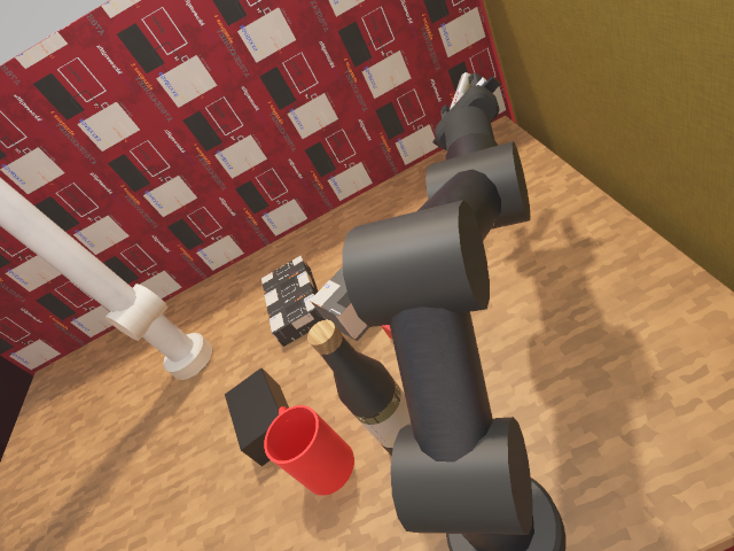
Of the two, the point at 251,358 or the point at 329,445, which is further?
the point at 251,358

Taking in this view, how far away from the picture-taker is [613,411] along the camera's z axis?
54.2 centimetres

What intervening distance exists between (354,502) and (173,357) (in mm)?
451

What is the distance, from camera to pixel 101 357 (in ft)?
3.57

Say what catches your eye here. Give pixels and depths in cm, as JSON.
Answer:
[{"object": "box", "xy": [255, 412], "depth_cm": 70.4}, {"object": "mug", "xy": [318, 459], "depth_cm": 58.4}, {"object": "bottle", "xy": [362, 385], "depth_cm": 51.5}]

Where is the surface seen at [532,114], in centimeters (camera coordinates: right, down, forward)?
(32.7, -31.7, 96.8)

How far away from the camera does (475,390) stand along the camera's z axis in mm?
380

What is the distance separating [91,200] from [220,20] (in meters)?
0.42

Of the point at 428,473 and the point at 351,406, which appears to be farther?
the point at 351,406

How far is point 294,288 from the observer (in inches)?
35.04

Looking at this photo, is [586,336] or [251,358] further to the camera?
[251,358]

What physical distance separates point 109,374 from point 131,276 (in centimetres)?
20.7

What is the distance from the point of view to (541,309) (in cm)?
67.5

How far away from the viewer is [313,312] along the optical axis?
2.721ft

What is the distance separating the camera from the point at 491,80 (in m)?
0.64

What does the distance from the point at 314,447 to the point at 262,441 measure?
0.13 m

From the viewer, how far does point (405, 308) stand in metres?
0.38

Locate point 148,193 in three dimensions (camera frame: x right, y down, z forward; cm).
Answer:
(-42.2, -15.8, 97.9)
